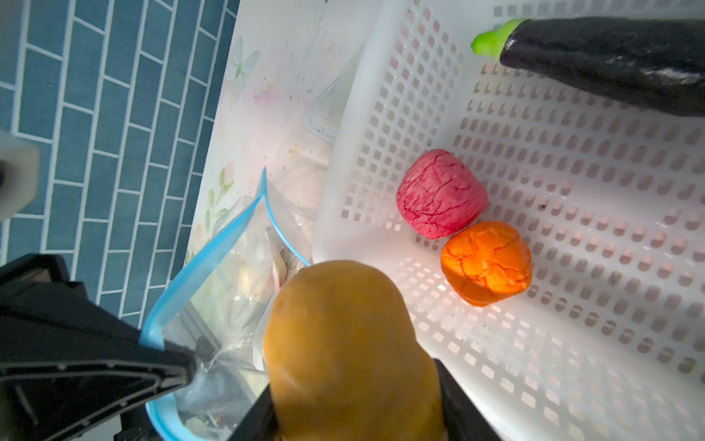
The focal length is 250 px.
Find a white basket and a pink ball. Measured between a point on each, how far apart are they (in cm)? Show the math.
White basket: at (578, 360), depth ~ 17.3 cm
Pink ball: at (441, 195), depth ~ 18.7 cm
Gap in the image plane ~ 14.2 cm
Depth gap = 18.7 - 17.3 = 1.4 cm
Straight-line distance = sqrt(gap in the image plane**2 + depth gap**2) = sqrt(14.2**2 + 1.4**2) = 14.3 cm
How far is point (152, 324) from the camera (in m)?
0.126
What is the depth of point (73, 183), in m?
0.452
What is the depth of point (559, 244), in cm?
19.8
